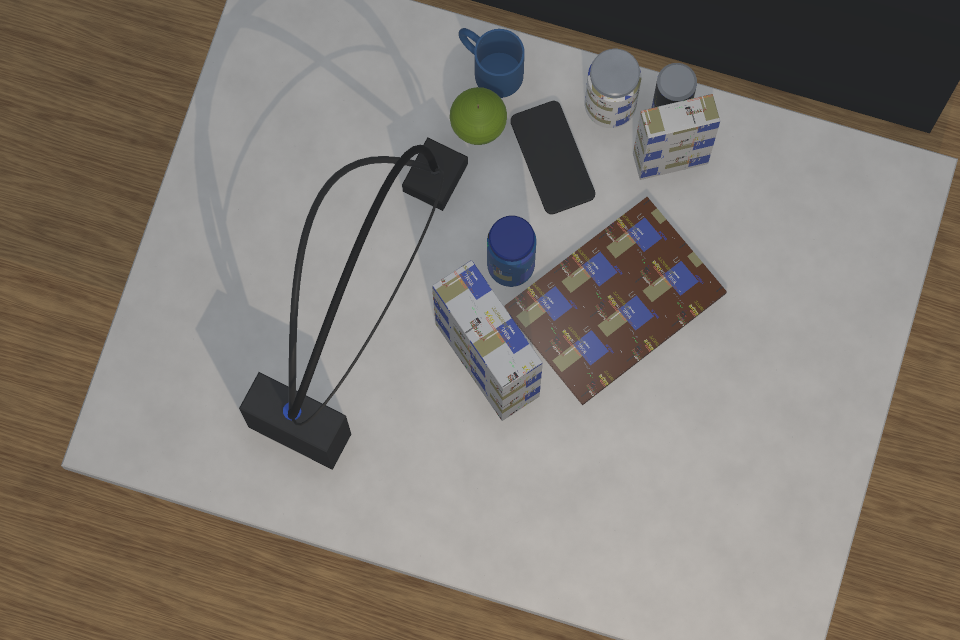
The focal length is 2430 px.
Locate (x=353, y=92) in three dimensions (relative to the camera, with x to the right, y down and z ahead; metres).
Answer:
(-0.174, -0.313, 3.347)

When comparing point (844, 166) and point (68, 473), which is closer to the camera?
point (844, 166)

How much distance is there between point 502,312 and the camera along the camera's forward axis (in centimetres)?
305.7

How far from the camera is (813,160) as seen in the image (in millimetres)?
3321

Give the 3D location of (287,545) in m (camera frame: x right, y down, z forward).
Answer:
(-0.306, 0.359, 3.870)

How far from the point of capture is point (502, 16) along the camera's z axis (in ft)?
13.386

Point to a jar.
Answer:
(511, 251)

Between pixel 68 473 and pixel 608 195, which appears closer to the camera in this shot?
pixel 608 195

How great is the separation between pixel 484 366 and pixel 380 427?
0.763 ft

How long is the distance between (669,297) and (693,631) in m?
0.447

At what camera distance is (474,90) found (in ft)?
10.768

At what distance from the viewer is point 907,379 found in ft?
12.892

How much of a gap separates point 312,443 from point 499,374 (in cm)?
26.1

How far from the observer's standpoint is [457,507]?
126.37 inches

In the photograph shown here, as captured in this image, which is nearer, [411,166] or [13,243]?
[411,166]

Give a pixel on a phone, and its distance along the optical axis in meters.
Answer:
(552, 157), 3.315 meters

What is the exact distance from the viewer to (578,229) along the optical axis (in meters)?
3.300

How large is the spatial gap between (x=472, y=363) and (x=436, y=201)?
0.712 ft

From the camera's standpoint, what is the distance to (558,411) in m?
3.240
